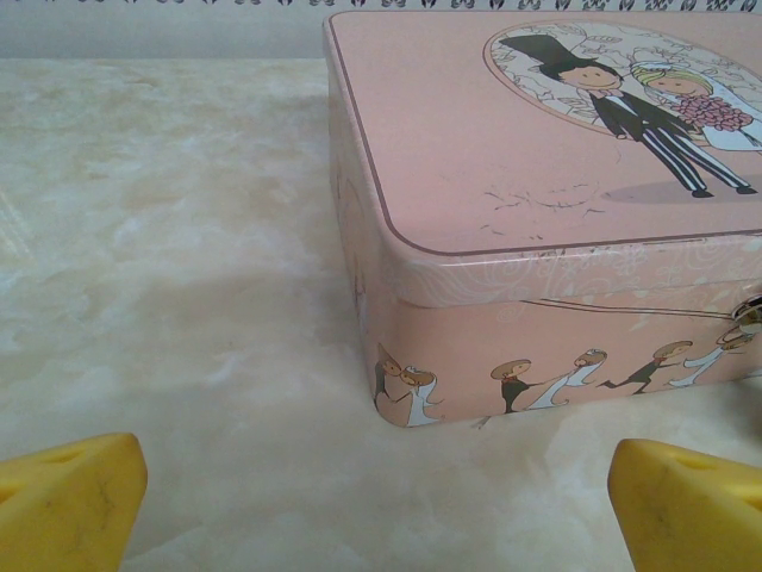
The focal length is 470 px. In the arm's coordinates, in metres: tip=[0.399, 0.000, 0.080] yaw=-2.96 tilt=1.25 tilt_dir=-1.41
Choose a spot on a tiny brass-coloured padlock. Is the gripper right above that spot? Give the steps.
Tiny brass-coloured padlock: at (747, 315)
Going straight down, the gripper lands at: (359, 561)
Offset right in the image ≈ 0.120 m
Offset up in the image ≈ 0.058 m
Image right, in the arm's axes = (cos(yaw), sin(yaw)) = (cos(-2.96), sin(-2.96)) = (-0.984, -0.181)
Image up, in the arm's axes = (-sin(yaw), cos(yaw)) = (0.181, -0.984)
Move = offset right × image right + offset up × image up = 0.120 × (-0.984, -0.181) + 0.058 × (0.181, -0.984) = (-0.108, -0.079) m
Target = tip + move = (0.399, 0.000) + (-0.108, -0.079) = (0.291, -0.079) m
Distance to move = √((-0.108)² + (-0.079)²) = 0.134 m
Lined up (within 0.02 m)? 0.134 ≥ 0.02, so no
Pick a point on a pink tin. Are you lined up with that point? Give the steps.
Pink tin: at (545, 175)
Going straight down, the gripper lands at: (359, 561)
Offset right in the image ≈ 0.047 m
Offset up in the image ≈ 0.077 m
Image right, in the arm's axes = (cos(yaw), sin(yaw)) = (cos(-2.96), sin(-2.96)) = (-0.984, -0.181)
Image up, in the arm's axes = (-sin(yaw), cos(yaw)) = (0.181, -0.984)
Move = offset right × image right + offset up × image up = 0.047 × (-0.984, -0.181) + 0.077 × (0.181, -0.984) = (-0.032, -0.084) m
Target = tip + move = (0.399, 0.000) + (-0.032, -0.084) = (0.367, -0.084) m
Distance to move = √((-0.032)² + (-0.084)²) = 0.090 m
Lined up (within 0.02 m)? 0.090 ≥ 0.02, so no
